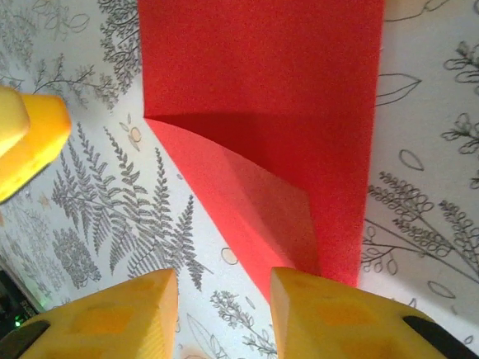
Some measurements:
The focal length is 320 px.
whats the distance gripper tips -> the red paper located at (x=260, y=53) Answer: 7.1 cm
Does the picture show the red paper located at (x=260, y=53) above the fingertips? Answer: yes
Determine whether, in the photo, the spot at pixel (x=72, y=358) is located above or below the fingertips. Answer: below
